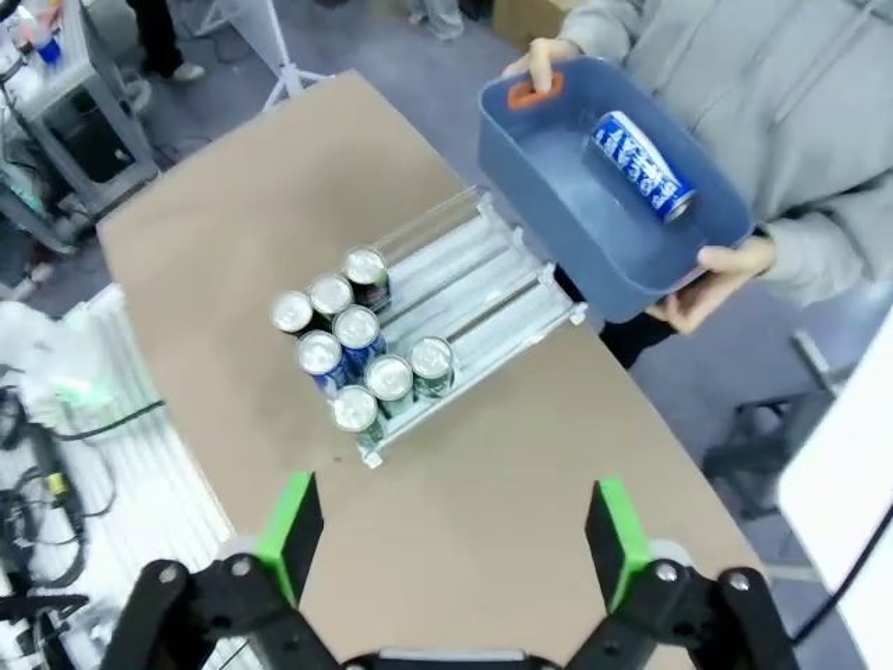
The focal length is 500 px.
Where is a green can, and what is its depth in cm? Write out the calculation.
Position in the image: (433, 363)
Opposite edges: (412, 367), (454, 367)
Size in the image = 454 - 412 = 42 px
Physical size: about 4.7 cm
Distance from the camera = focal length * physical size / size in the image = 500 * 4.7 / 42 = 56.0 cm
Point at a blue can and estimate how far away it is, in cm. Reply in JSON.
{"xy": [618, 136], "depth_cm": 51.0}
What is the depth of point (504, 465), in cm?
66.7
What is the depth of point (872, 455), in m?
0.672
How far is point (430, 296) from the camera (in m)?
0.737
